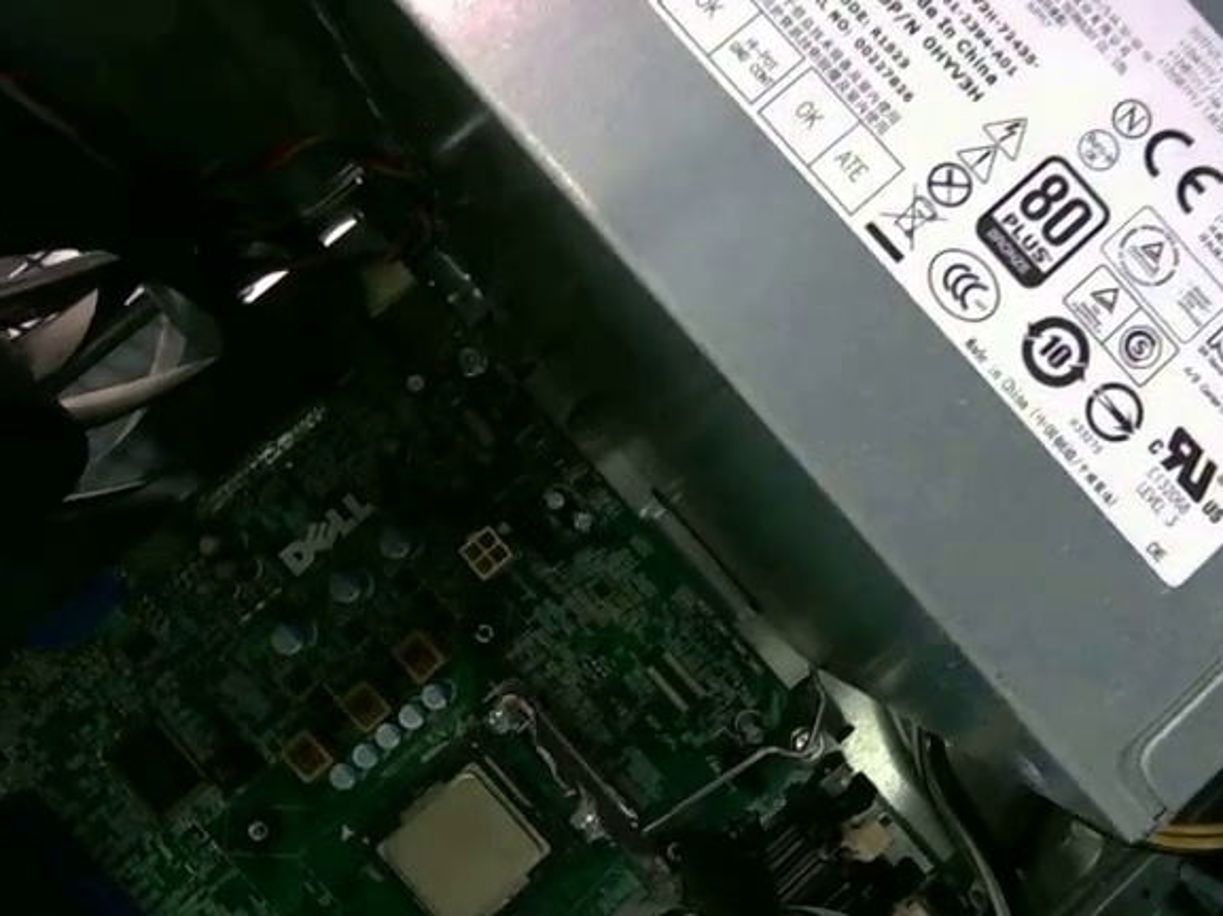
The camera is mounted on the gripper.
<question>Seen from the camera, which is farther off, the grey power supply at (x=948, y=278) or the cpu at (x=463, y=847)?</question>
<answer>the cpu</answer>
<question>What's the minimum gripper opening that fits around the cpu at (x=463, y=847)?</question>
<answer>1.3 inches</answer>
